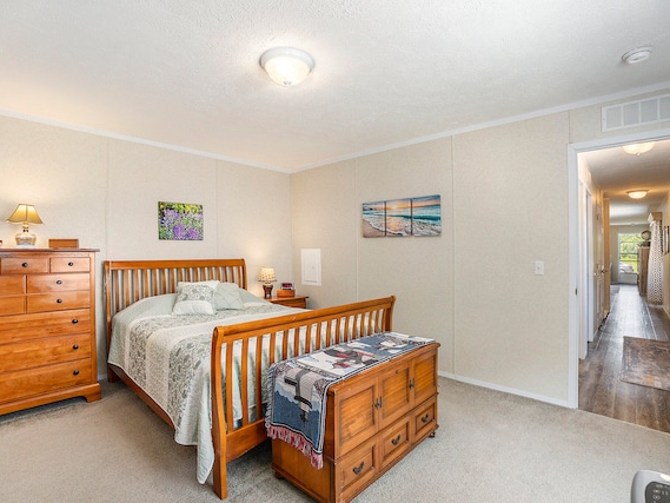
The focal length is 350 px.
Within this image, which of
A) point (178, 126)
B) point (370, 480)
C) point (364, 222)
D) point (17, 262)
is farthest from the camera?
point (364, 222)

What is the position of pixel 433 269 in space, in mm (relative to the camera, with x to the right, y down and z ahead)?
(1072, 191, 3844)

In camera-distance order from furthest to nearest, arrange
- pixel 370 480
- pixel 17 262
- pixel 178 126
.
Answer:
pixel 178 126 > pixel 17 262 > pixel 370 480

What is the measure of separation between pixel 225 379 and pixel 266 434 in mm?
458

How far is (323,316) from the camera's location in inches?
98.0

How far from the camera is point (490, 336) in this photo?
11.4 feet

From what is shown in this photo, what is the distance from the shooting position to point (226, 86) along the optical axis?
8.78 feet

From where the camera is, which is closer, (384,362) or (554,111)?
(384,362)

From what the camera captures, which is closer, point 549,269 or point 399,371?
point 399,371

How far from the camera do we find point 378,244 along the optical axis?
4325 mm

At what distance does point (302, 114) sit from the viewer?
325 centimetres

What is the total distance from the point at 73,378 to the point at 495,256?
3.97 metres

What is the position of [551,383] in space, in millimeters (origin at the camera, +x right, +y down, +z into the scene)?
(1899, 1156, 3114)

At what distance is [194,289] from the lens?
11.8ft

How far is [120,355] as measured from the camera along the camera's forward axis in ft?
10.8

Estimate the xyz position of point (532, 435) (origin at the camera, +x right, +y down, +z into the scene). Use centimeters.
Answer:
(143, 133, 257)

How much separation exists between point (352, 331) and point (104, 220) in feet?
9.33

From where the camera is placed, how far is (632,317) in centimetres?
689

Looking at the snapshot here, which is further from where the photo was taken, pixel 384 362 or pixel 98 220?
pixel 98 220

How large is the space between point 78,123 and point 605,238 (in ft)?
27.0

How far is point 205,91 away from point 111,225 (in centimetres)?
191

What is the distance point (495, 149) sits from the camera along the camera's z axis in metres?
3.42

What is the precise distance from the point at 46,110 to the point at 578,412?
523 centimetres
